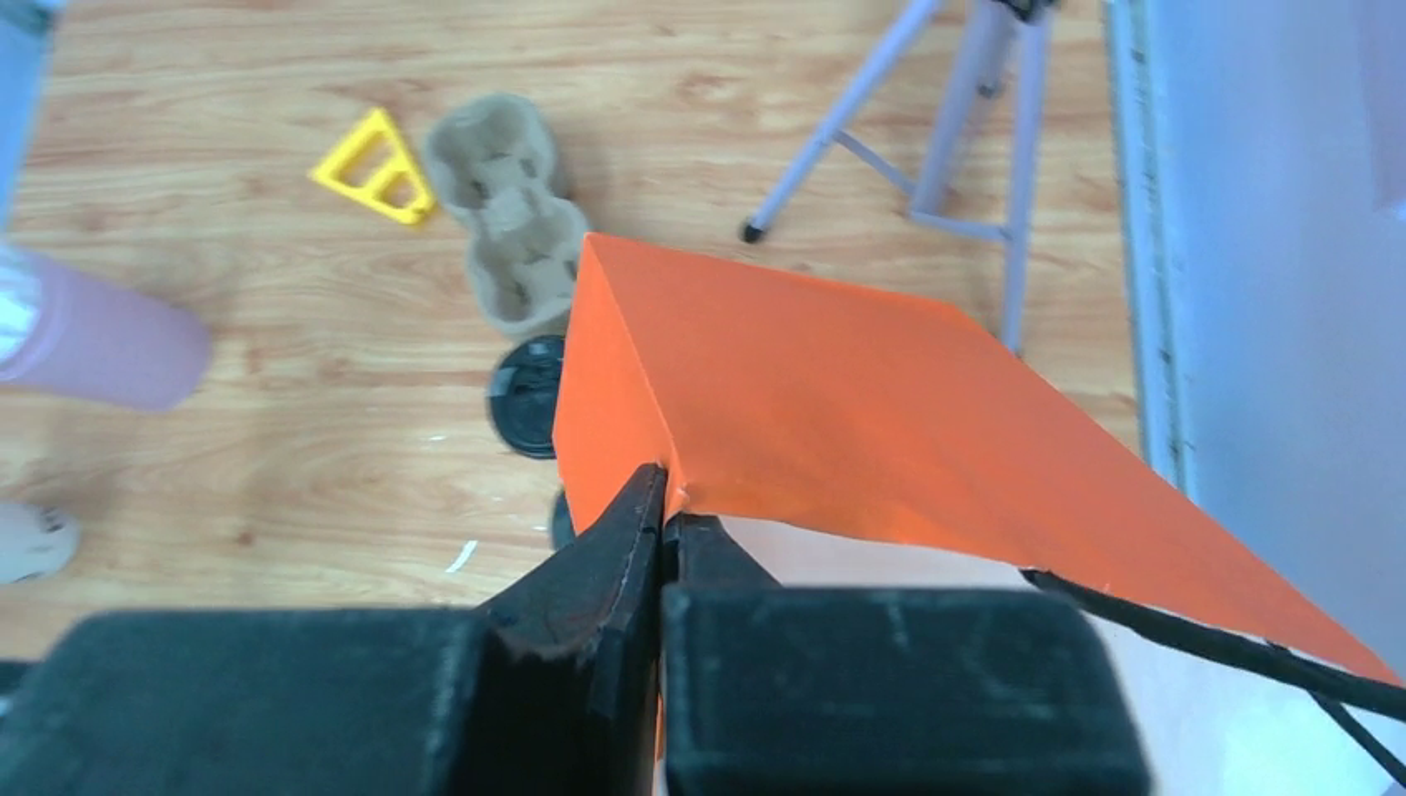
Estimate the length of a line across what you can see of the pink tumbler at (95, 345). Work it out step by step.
True size ≈ 9.9 cm
Edges: (84, 398), (109, 283)
Size in pixels = √((109 - 84)² + (398 - 283)²) = 118 px
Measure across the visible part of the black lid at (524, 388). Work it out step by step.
True size ≈ 7.9 cm
Edges: (519, 452), (528, 341)
Size in pixels = √((528 - 519)² + (452 - 341)²) = 111 px
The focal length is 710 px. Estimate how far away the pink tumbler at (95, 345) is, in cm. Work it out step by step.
Distance = focal length · true size / size in pixels = 710 · 9.9 / 118 = 59.6 cm
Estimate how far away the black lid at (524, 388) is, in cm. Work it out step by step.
Distance = focal length · true size / size in pixels = 710 · 7.9 / 111 = 50.5 cm
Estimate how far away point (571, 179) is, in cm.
66.6
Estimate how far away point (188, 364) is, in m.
0.659
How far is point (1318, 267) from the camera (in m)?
0.425
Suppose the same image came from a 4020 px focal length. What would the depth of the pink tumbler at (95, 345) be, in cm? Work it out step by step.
Distance = focal length · true size / size in pixels = 4020 · 9.9 / 118 = 337.3 cm
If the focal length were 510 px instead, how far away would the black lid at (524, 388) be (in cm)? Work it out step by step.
Distance = focal length · true size / size in pixels = 510 · 7.9 / 111 = 36.3 cm
